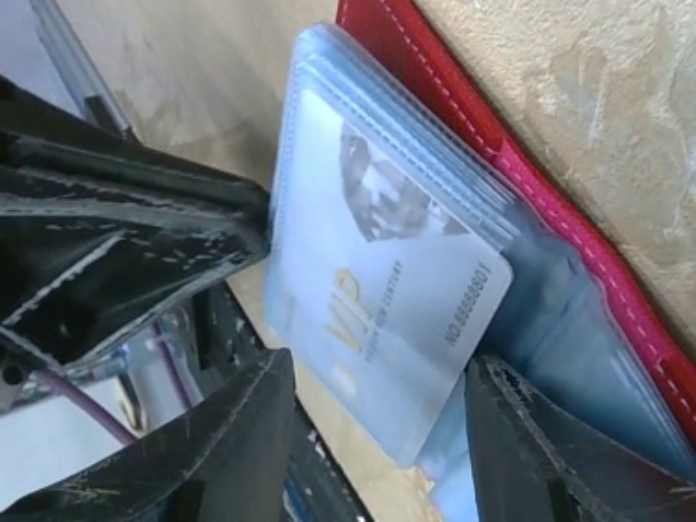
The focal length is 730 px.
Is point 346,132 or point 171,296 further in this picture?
point 171,296

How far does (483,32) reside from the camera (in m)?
0.124

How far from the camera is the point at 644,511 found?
0.216 feet

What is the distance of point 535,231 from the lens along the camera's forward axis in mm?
118

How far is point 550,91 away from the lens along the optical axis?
0.114 metres

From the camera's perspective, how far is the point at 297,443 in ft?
1.013

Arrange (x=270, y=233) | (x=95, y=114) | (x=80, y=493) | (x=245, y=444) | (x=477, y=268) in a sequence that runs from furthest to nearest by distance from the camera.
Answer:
(x=95, y=114)
(x=270, y=233)
(x=477, y=268)
(x=245, y=444)
(x=80, y=493)

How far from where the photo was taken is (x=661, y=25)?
0.302 feet

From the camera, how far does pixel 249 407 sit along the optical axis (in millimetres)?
109

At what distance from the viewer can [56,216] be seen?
0.186m

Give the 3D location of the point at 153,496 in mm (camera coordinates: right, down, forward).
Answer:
(-20, 24, 75)

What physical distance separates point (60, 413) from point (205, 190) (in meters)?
2.916

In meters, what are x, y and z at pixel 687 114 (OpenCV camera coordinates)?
(0.044, -0.019, 0.092)

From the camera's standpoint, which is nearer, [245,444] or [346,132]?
[245,444]

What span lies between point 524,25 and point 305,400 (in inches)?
7.82

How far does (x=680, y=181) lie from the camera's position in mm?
97

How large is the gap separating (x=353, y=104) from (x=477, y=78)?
0.024 meters

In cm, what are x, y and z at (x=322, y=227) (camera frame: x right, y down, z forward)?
(-0.6, -0.7, 16.1)

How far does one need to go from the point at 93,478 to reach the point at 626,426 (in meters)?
0.078

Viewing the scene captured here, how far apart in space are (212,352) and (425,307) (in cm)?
26.3

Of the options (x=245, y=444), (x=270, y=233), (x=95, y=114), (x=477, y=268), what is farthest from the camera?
(x=95, y=114)

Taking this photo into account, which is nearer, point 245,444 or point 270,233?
point 245,444

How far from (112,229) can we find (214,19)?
0.094 metres
